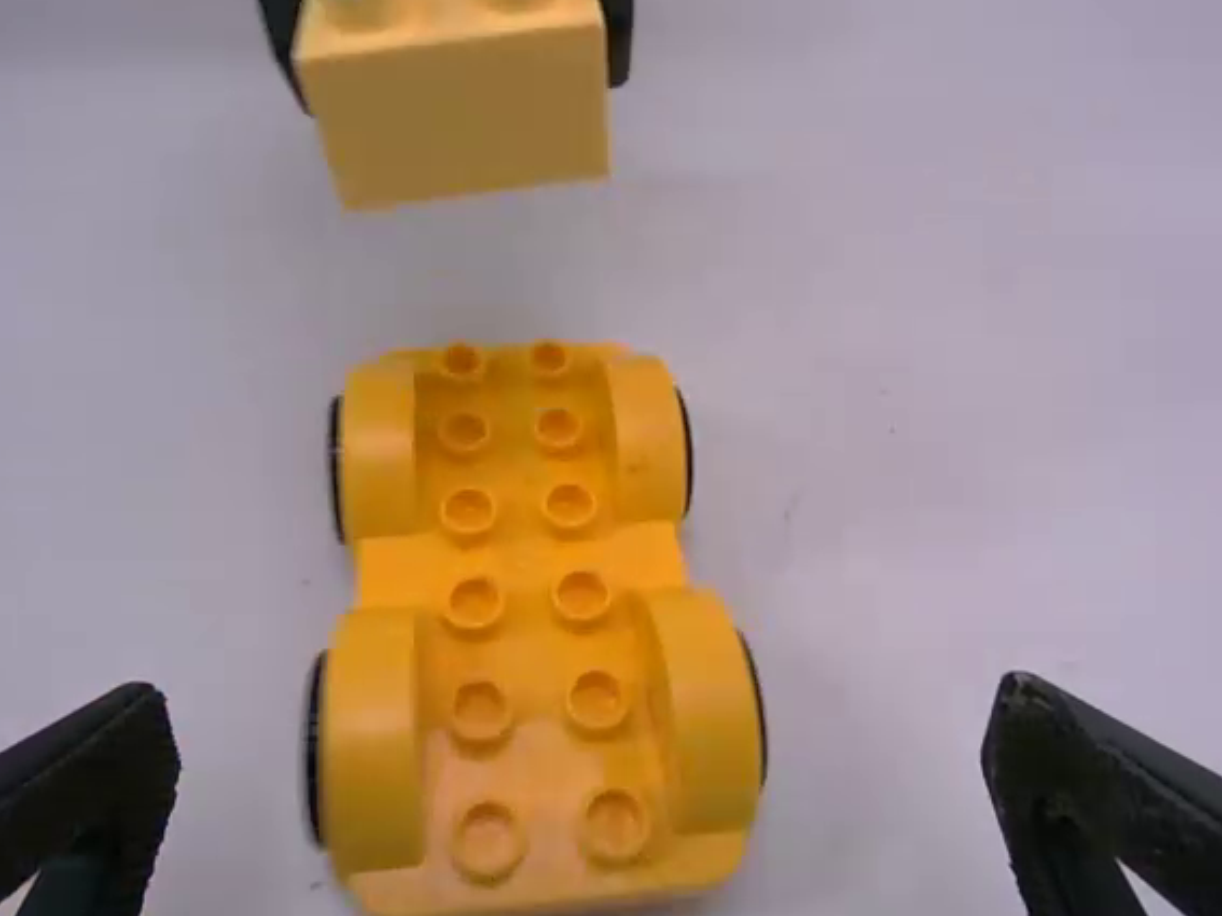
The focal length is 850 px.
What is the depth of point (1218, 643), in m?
0.16
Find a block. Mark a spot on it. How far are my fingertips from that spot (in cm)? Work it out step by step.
Where the fingertips would meet: pixel (577, 727), depth ~ 9.5 cm
Block: pixel (468, 115), depth ~ 9.1 cm
Ahead = object depth - fingertip depth = 9.1 - 9.5 = -0.4 cm
Right of the fingertips ~ -1.2 cm
Down from the fingertips ~ -6.7 cm
Distance = sqrt(ahead**2 + right**2 + down**2) = sqrt((-0.4)**2 + (-1.2)**2 + (-6.7)**2) = 6.8 cm
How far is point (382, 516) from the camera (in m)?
0.13
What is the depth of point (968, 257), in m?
0.23
